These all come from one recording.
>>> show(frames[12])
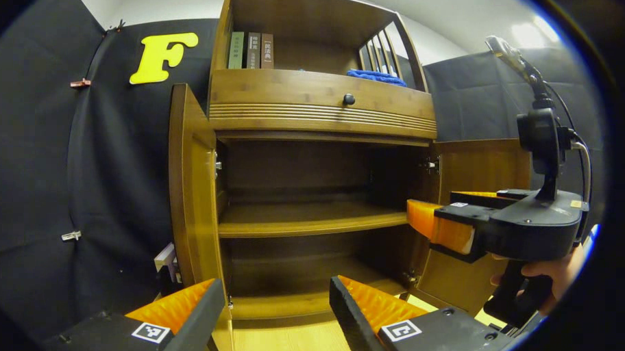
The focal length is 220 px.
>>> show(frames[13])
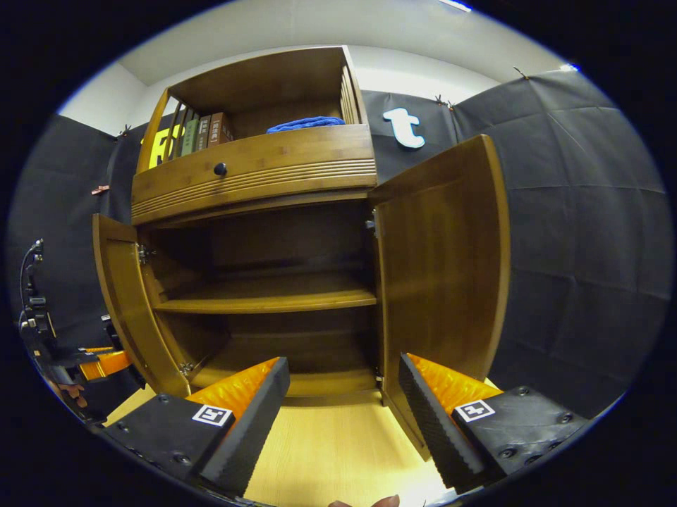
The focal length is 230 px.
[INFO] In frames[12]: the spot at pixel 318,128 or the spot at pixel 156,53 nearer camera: spot at pixel 318,128
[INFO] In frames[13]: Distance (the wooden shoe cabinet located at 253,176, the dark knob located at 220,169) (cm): 6.6
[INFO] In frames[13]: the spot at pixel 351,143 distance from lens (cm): 36.8
